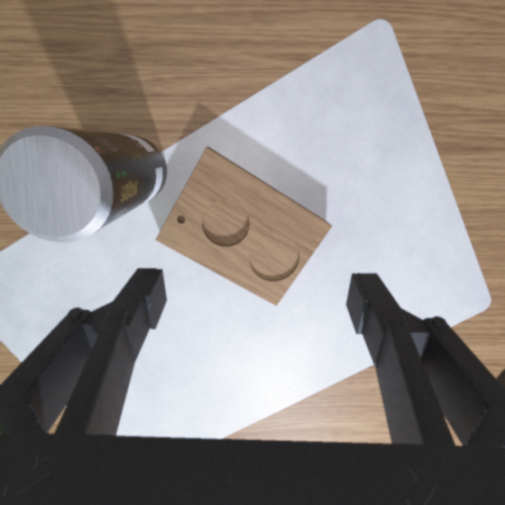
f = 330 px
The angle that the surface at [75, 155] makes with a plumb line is 89°.
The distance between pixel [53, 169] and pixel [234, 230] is 15.3 cm.
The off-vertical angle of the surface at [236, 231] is 90°.
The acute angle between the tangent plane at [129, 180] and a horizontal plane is 90°.
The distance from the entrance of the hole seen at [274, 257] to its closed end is 0.3 cm.
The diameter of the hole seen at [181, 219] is 0.7 cm.
